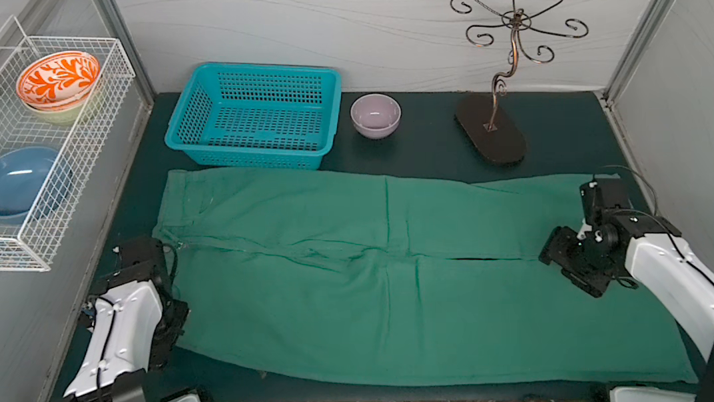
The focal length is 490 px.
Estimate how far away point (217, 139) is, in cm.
114.0
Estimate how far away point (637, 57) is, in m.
1.149
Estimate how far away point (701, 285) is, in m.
0.515
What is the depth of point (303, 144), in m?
1.132
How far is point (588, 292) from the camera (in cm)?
79.0
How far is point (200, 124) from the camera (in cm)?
112.7
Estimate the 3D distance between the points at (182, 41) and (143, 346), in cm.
78.4
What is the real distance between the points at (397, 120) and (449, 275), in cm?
36.1
